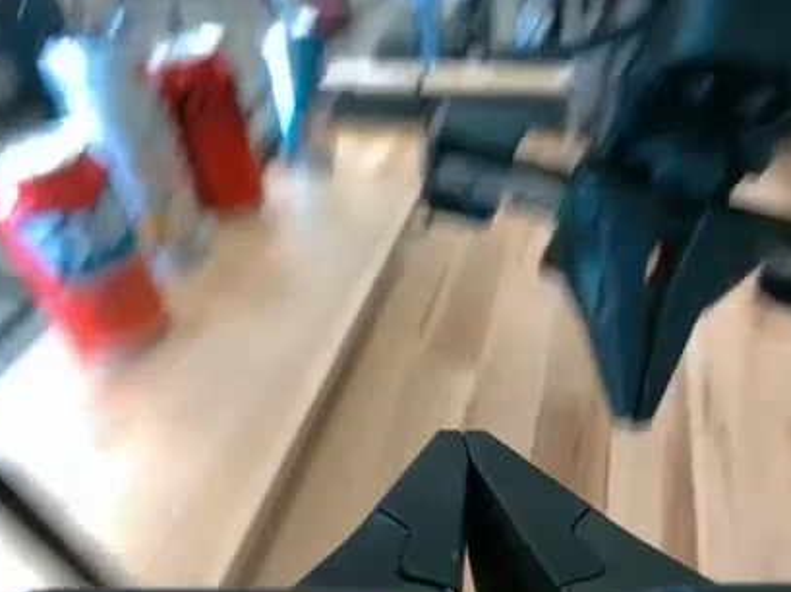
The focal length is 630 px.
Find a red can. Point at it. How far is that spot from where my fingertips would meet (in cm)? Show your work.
Where the fingertips would meet: at (466, 462), depth: about 11.0 cm
Red can: at (49, 204), depth: about 30.9 cm
Ahead = object depth - fingertip depth = 30.9 - 11.0 = 19.9 cm
Right of the fingertips: about -18.9 cm
Down from the fingertips: about -9.3 cm
Distance = sqrt(ahead^2 + right^2 + down^2) = sqrt(19.9^2 + (-18.9)^2 + (-9.3)^2) = 29.0 cm
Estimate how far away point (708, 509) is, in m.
0.327
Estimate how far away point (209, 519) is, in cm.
29.1
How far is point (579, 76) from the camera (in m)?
0.739
